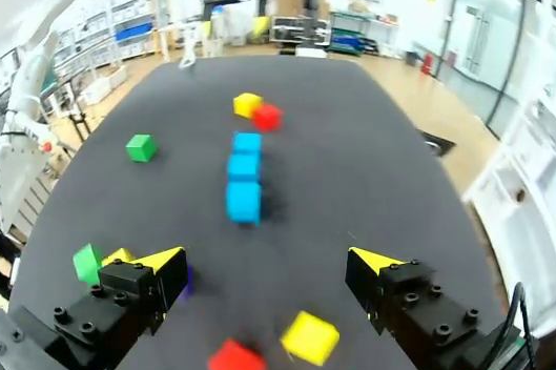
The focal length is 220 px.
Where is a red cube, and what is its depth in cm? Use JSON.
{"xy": [266, 117], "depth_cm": 33.1}
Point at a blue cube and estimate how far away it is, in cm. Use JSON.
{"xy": [243, 196], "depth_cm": 21.9}
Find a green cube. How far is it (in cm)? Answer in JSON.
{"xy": [143, 148], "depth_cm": 28.1}
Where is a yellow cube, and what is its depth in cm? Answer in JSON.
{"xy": [311, 338], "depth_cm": 12.6}
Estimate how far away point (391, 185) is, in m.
0.270
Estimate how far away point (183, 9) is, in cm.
321.7
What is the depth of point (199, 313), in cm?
16.0
